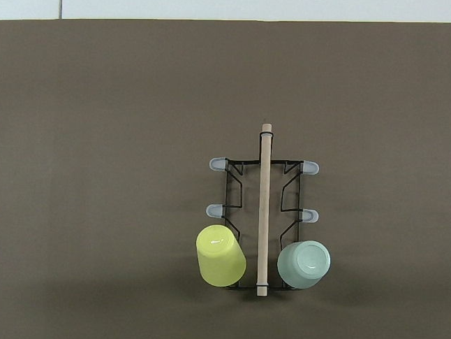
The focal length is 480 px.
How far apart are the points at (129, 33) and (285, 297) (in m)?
0.566
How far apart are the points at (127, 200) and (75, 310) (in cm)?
21.5
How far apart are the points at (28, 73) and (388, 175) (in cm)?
69.0
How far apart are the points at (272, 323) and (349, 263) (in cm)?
17.3
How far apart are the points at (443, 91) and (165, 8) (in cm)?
54.6
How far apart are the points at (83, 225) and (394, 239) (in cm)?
55.7
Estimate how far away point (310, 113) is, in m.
0.882
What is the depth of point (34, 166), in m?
0.871
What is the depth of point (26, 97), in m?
0.880
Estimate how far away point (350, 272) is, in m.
0.847
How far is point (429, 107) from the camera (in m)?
0.882
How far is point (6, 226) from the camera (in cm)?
85.1
